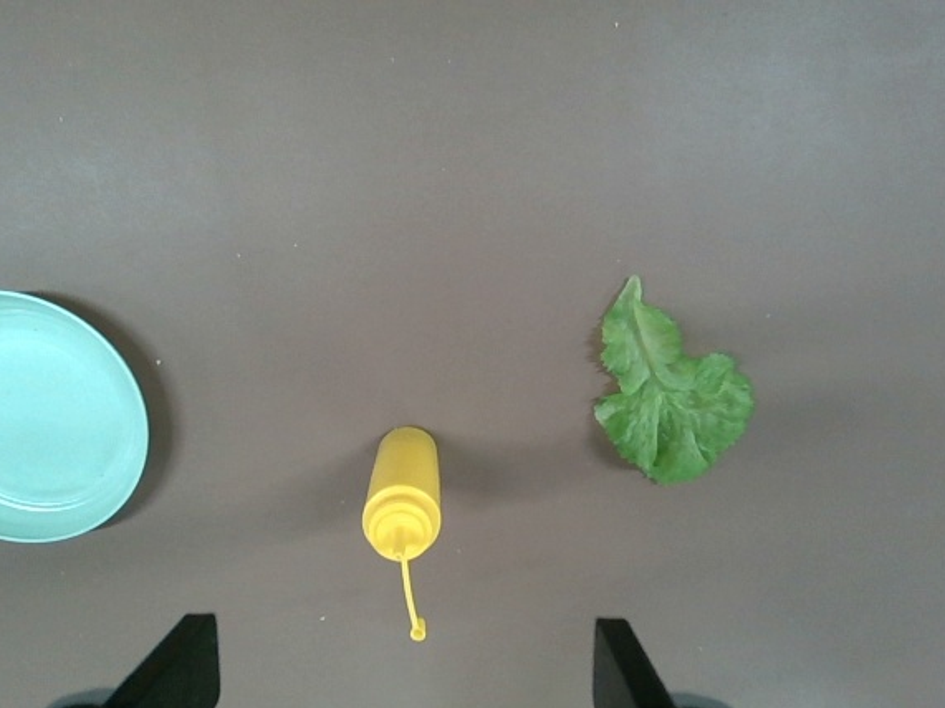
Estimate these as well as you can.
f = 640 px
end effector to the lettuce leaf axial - 13.7 inches
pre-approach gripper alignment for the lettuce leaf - Right 7.4 inches, then up 0.8 inches
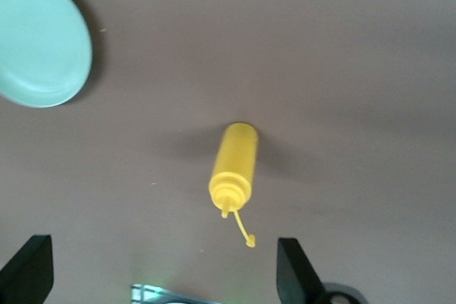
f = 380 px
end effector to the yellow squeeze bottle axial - 10.5 inches
